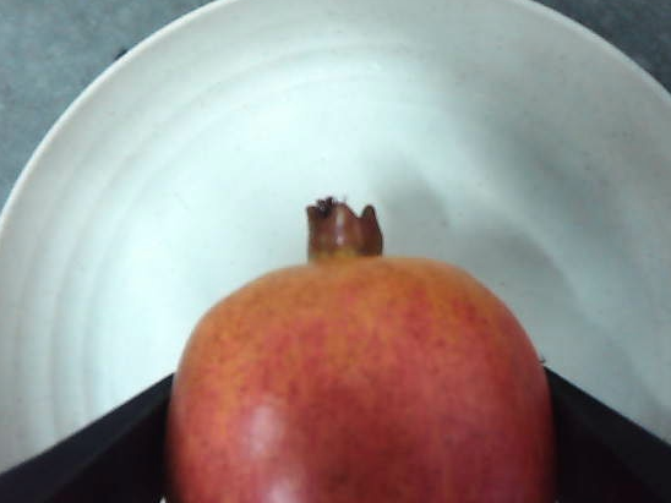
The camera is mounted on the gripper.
Operator: between the spot at pixel x=558, y=273 and the spot at pixel x=628, y=438 which is further from camera
Robot: I'd go with the spot at pixel x=558, y=273.
Operator: For this image, determine the depth of the spot at pixel x=318, y=362. Roughly is fine.
Robot: Roughly 85 mm from the viewpoint.
Operator: Give me the range from the camera to the spot at pixel x=34, y=257. Roughly is fine.
Robot: The depth is 153 mm.
Operator: Camera distance of the spot at pixel x=87, y=193? Roughly is fine.
Robot: Approximately 157 mm.
Operator: What distance is the spot at pixel x=516, y=82 from the camera at? Roughly is fine.
Robot: I'd estimate 143 mm.
Operator: How far does the camera sit from the spot at pixel x=593, y=493? Roughly is fine.
Robot: Close to 93 mm.
